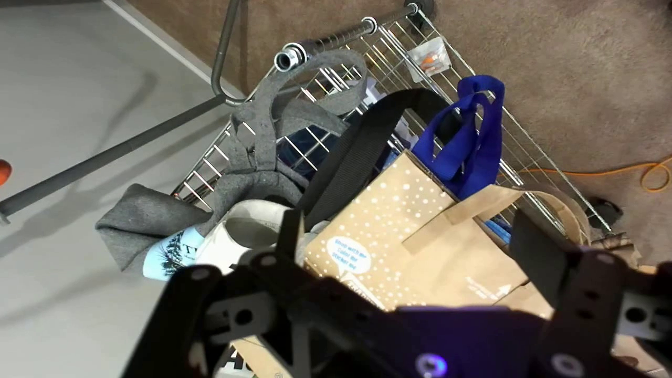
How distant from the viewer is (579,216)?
36.6 centimetres

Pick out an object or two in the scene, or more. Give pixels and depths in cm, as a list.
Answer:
- brown handle (478, 204): 36.5 cm
- brown paper bag (378, 226): 41.3 cm
- gray cloth bag (153, 218): 52.7 cm
- blue strap (491, 136): 46.6 cm
- black strap (363, 147): 39.9 cm

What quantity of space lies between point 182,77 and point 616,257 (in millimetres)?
1559

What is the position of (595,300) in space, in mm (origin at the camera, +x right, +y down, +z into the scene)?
(60, 26, 91)

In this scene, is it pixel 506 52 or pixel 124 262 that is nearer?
pixel 124 262

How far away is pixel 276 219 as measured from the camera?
0.456 m

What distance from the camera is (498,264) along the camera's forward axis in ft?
1.261

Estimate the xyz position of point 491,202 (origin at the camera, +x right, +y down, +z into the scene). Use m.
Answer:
(0.143, 0.012, 0.359)

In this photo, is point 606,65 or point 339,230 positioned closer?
point 339,230

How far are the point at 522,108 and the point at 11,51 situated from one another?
62.07 inches

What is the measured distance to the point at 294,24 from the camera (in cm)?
139.2

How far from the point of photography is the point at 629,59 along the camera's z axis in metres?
1.140

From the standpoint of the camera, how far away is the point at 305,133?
0.454 metres

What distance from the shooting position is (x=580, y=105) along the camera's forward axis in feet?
4.077

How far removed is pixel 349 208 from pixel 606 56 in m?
1.162

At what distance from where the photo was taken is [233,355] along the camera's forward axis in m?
0.578

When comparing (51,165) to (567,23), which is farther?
(567,23)

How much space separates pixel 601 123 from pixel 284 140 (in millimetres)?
1218
